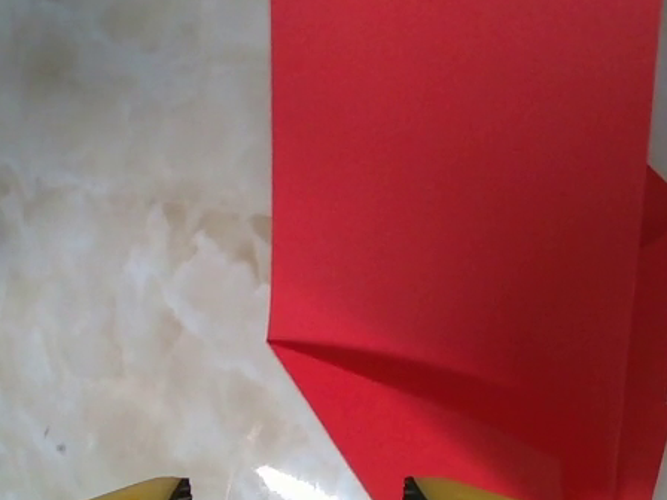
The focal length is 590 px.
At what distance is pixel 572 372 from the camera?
0.13m

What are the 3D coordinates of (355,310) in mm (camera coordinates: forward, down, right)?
(157, 16, 6)

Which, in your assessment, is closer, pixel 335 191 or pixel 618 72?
pixel 618 72

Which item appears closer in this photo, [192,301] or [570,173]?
[570,173]

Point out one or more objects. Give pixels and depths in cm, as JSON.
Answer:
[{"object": "paper", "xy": [460, 206], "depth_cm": 14.3}]

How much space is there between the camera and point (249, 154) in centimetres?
18.1

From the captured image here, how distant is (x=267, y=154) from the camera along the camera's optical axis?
17.8 cm

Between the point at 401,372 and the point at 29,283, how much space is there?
16.0cm

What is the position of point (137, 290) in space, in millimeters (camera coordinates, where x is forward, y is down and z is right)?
(199, 14, -68)

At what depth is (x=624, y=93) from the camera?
130 millimetres

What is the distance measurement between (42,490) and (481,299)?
18.5 cm

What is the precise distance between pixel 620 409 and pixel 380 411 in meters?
0.06

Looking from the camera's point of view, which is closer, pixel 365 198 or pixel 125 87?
pixel 365 198

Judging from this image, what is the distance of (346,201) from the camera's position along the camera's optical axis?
0.523ft

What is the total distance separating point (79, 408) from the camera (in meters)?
0.21

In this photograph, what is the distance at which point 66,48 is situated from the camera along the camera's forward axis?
0.734 ft

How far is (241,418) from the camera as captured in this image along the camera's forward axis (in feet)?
0.58

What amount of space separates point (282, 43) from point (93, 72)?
0.274 feet
